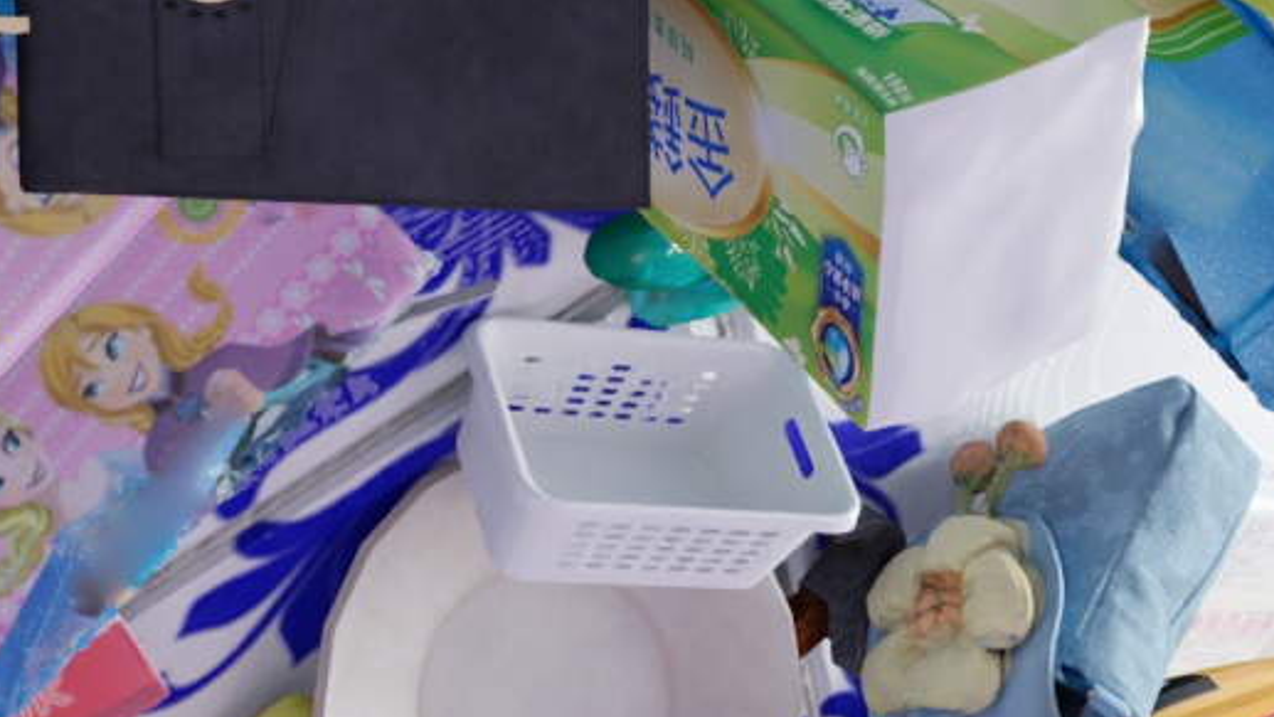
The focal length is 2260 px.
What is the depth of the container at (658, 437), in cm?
74.8
